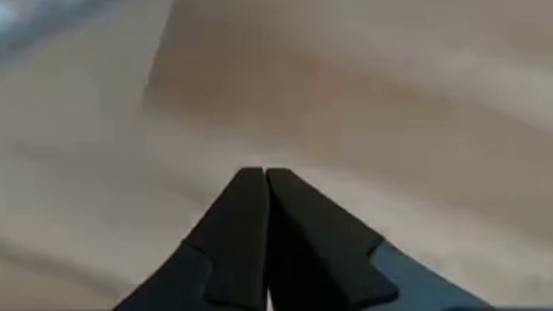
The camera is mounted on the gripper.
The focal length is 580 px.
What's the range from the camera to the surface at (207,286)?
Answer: Roughly 6.4 centimetres.
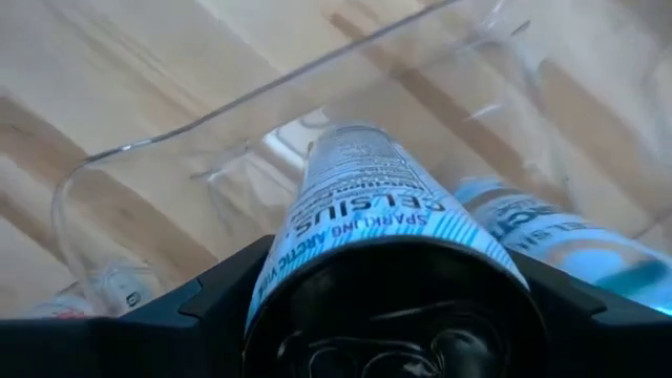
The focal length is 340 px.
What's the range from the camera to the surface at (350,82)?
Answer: Roughly 21.7 centimetres.
